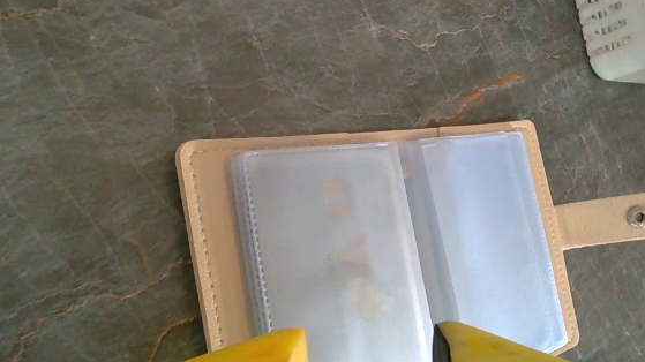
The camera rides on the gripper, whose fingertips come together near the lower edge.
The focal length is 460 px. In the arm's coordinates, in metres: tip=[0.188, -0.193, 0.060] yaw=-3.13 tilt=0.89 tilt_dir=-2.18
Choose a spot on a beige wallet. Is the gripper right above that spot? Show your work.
Beige wallet: pixel (370, 236)
Where the gripper would land: (271, 330)
Offset right in the image ≈ 0.027 m
Offset up in the image ≈ 0.028 m
Image right, in the arm's axes = (cos(yaw), sin(yaw)) = (cos(-3.13), sin(-3.13)) = (-1.000, -0.012)
Image up, in the arm's axes = (-sin(yaw), cos(yaw)) = (0.012, -1.000)
Move = offset right × image right + offset up × image up = 0.027 × (-1.000, -0.012) + 0.028 × (0.012, -1.000) = (-0.027, -0.028) m
Goal = tip + move = (0.188, -0.193) + (-0.027, -0.028) = (0.161, -0.221) m
Length of the move = √((-0.027)² + (-0.028)²) = 0.039 m
Lined up (within 0.02 m)? 0.039 ≥ 0.02, so no
